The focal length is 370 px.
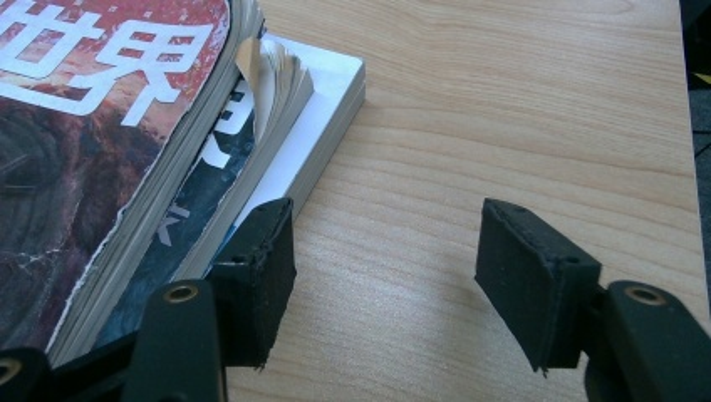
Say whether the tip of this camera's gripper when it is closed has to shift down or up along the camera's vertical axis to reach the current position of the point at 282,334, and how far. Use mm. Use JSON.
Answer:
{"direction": "down", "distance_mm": 34}

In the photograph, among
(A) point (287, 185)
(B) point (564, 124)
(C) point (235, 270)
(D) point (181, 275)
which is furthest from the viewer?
(B) point (564, 124)

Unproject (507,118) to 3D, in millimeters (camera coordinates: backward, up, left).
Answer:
(-145, 33, -61)

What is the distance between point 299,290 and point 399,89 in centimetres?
9.1

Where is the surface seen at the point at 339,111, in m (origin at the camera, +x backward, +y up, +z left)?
(-0.128, 0.031, 0.005)

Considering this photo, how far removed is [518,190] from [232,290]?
106mm

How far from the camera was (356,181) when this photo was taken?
0.133 metres

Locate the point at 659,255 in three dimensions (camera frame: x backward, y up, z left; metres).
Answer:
(-0.120, -0.018, -0.101)

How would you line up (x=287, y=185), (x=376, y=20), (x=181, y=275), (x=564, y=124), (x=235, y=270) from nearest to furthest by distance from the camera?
1. (x=235, y=270)
2. (x=181, y=275)
3. (x=287, y=185)
4. (x=564, y=124)
5. (x=376, y=20)

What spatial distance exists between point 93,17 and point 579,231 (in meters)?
0.183

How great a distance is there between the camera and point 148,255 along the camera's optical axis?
0.302ft

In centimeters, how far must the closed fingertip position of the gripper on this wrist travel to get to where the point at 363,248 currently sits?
1.5

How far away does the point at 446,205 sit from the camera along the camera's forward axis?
0.423 feet

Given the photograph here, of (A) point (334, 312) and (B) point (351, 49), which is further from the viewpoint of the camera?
(B) point (351, 49)

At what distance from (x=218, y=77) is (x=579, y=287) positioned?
10.5 centimetres

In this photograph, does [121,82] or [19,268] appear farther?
[121,82]

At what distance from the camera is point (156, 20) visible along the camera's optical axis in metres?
0.121

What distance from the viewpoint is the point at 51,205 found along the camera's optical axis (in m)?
0.092

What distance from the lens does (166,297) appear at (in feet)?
0.207

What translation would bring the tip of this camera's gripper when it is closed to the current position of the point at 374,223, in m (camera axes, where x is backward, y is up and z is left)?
(-0.014, -0.001, 0.002)

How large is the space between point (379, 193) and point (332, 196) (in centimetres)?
1.7

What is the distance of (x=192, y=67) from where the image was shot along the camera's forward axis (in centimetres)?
10.8

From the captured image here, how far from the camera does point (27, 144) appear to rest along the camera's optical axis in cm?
10.1

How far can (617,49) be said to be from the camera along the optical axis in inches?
6.37

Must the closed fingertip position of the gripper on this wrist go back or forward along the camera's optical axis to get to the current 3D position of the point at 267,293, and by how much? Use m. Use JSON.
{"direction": "back", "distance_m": 0.041}

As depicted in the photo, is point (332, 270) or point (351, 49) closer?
point (332, 270)

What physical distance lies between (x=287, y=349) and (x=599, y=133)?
0.459 ft
